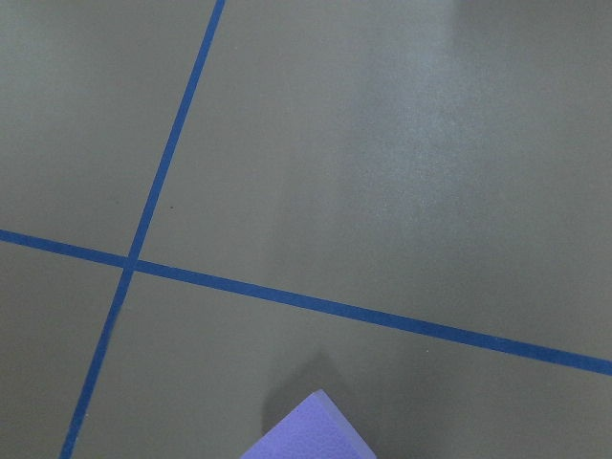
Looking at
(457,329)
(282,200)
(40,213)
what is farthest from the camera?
(40,213)

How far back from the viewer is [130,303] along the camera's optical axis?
378mm

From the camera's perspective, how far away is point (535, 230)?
1.143ft

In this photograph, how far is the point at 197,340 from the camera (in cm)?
36.1

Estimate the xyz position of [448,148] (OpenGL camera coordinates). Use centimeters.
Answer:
(12.1, 6.8, -37.7)

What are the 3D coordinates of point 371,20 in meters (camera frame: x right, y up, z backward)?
(0.063, 0.199, -0.424)

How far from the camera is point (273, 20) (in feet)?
1.442

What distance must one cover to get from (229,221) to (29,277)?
0.624 ft

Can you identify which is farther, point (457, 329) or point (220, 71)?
point (220, 71)

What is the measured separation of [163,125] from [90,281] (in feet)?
0.521

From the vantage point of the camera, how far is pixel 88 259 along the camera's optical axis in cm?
39.5

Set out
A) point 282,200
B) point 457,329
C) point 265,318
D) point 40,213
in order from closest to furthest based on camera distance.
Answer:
point 457,329
point 265,318
point 282,200
point 40,213

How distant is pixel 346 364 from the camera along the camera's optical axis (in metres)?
0.340

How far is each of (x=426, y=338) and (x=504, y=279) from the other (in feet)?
0.248

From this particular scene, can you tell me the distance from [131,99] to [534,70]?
14.82 inches

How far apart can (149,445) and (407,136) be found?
329 mm

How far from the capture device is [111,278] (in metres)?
0.386

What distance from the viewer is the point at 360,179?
380 mm

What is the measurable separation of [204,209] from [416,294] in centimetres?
19.6

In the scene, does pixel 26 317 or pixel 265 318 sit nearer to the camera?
pixel 265 318

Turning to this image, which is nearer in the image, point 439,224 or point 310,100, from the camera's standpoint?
point 439,224

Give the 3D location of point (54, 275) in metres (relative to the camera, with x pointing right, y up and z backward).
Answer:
(-0.226, -0.043, -0.395)

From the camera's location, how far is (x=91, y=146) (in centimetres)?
42.8
